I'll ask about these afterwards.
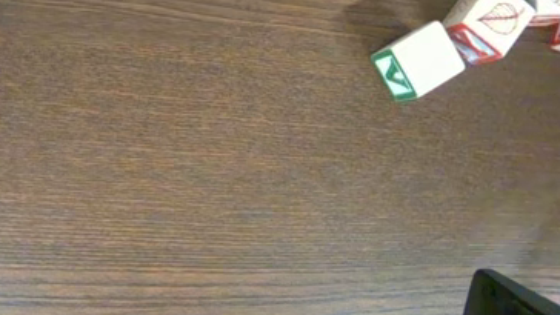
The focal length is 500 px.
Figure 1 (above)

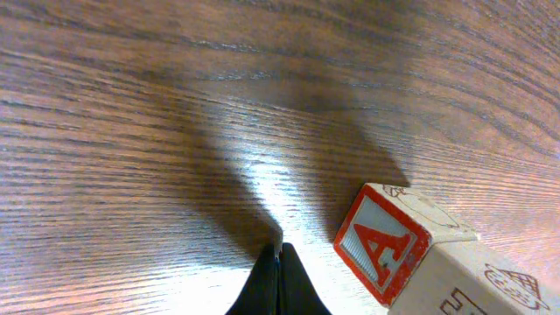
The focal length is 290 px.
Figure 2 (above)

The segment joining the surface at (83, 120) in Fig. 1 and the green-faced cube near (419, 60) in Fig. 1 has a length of 18.0 cm.
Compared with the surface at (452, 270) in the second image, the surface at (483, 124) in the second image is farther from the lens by 4.7 cm.
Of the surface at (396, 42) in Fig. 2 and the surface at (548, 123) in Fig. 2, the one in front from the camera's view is the surface at (396, 42) in Fig. 2.
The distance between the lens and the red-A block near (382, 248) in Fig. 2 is 9.1 cm.
